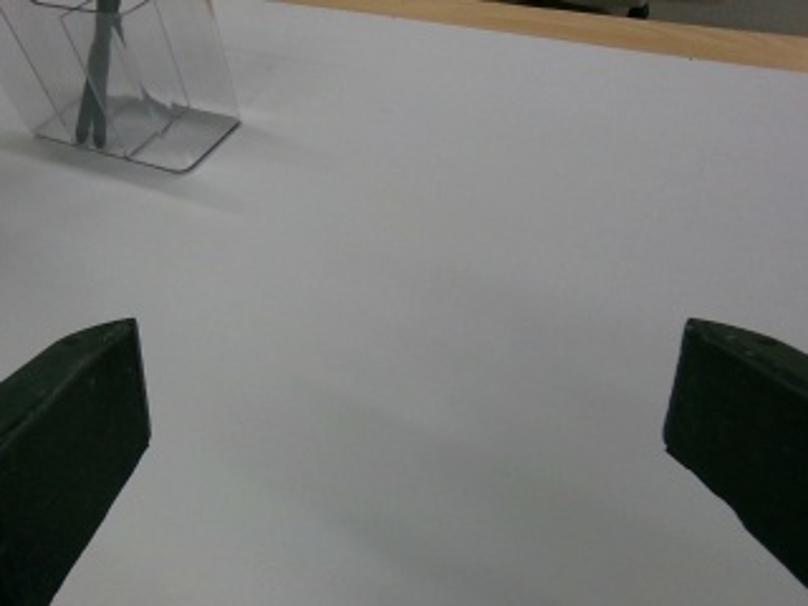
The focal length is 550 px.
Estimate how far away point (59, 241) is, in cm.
27.3
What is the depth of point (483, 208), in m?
0.262
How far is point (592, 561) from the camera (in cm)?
15.9
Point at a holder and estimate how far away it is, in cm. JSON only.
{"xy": [162, 77], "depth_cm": 26.7}
